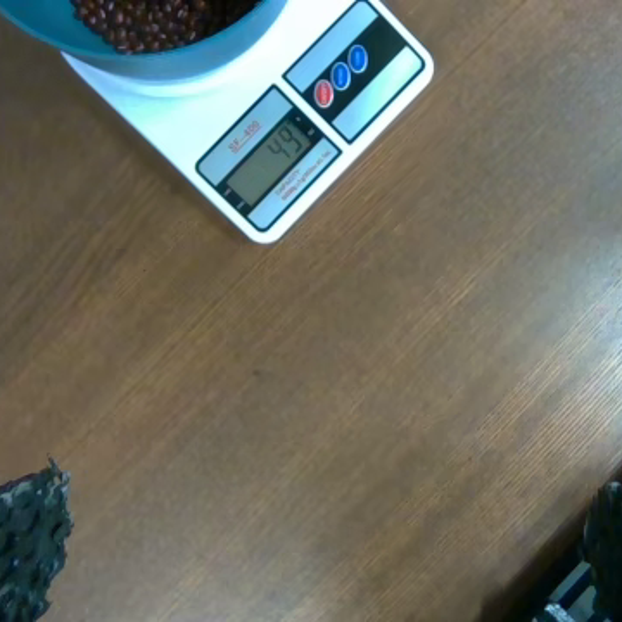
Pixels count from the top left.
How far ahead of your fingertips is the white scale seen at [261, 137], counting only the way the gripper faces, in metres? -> About 0.27 metres
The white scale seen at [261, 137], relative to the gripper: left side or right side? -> Left
